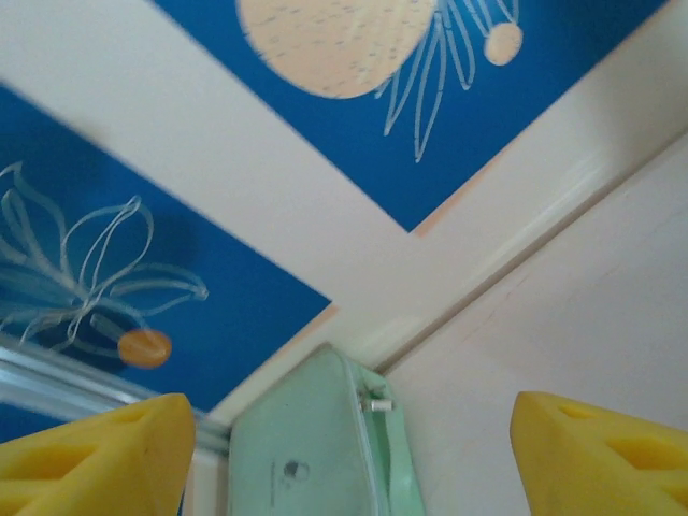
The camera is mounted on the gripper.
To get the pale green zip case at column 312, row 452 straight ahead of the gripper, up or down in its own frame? down
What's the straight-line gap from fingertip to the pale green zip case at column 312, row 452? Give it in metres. around 0.411 m
